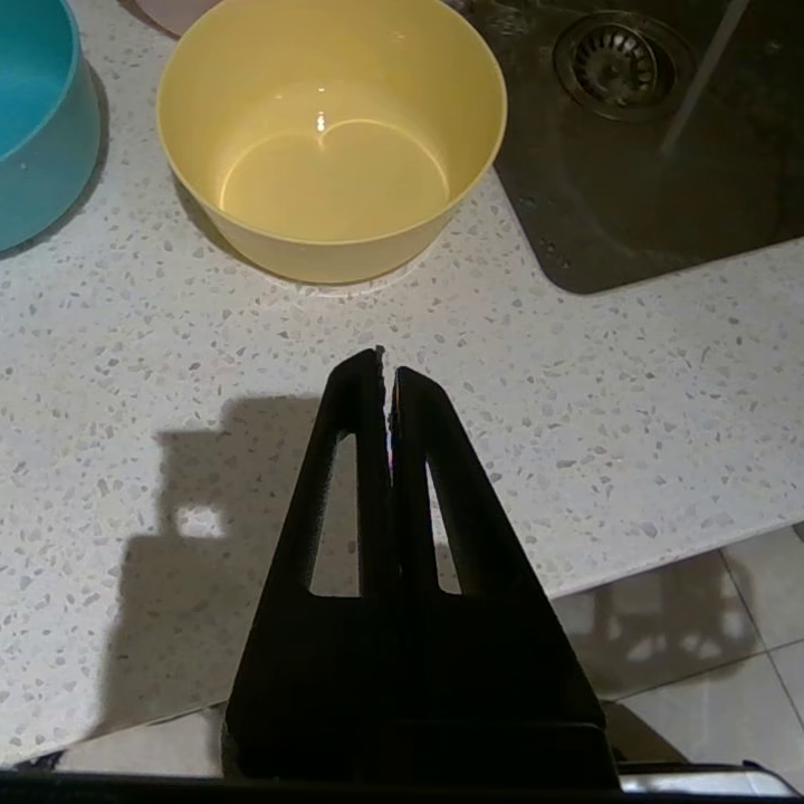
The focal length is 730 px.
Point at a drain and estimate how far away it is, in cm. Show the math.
Location: (622, 54)
Edges: (562, 35), (681, 94)
Apparent size = sqrt((681 - 562)^2 + (94 - 35)^2) = 133 px
True size ≈ 5.9 cm
Distance from the camera = focal length * true size / apparent size = 730 * 5.9 / 133 = 32.4 cm
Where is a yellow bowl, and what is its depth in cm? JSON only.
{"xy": [334, 96], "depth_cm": 31.1}
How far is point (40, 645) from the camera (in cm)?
24.3
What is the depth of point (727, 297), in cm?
28.1
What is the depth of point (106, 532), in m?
0.257
